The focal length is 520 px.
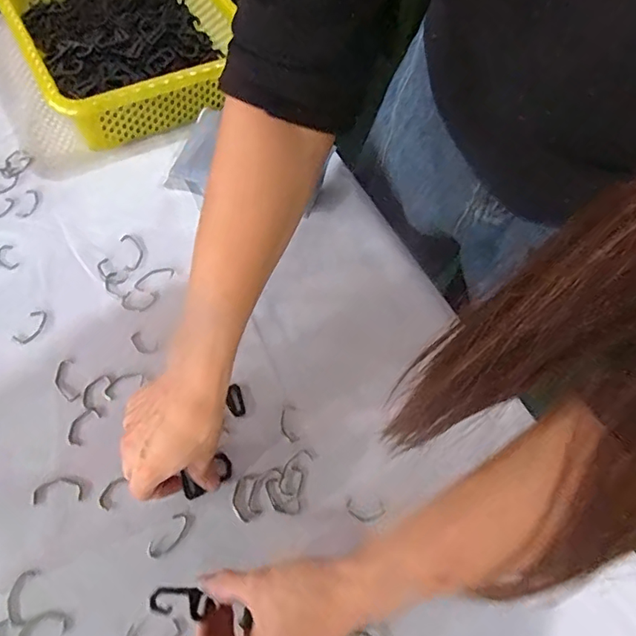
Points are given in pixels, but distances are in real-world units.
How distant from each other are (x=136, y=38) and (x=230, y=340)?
51.5 centimetres

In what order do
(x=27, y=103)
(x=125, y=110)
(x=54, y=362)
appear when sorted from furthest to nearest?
1. (x=27, y=103)
2. (x=125, y=110)
3. (x=54, y=362)

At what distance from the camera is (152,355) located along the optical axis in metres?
0.47

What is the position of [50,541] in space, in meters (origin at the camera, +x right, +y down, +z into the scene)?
(-0.207, 0.172, 0.398)

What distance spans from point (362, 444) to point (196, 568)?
167mm

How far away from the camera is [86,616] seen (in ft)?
1.25

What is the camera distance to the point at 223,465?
0.44 m

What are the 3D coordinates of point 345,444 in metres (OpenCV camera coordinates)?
(0.023, 0.109, 0.463)

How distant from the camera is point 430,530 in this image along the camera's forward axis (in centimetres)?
31.6

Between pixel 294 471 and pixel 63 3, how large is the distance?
0.71 metres

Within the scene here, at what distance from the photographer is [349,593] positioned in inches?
12.48

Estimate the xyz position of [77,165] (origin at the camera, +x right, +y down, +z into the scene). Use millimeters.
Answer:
(-280, -177, 572)

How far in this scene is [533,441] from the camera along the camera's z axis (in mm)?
304

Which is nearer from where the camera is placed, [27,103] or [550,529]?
[550,529]

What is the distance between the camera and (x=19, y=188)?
544 millimetres

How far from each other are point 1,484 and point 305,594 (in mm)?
261

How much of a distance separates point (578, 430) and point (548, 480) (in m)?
0.03

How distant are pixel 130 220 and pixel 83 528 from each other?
306 millimetres

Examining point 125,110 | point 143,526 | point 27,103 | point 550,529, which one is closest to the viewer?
point 550,529

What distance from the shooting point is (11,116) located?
591 millimetres

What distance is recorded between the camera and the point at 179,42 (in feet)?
2.12

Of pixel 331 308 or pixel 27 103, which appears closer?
pixel 331 308
